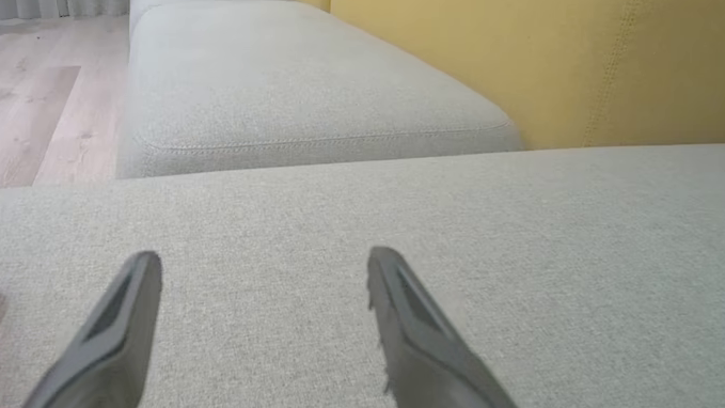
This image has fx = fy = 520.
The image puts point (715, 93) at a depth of 78.1 cm.
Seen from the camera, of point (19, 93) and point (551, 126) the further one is point (19, 93).
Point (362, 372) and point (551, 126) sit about 63.8 cm from each other.
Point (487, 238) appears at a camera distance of 38.4 cm.
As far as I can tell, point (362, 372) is 26.5 cm from the camera.
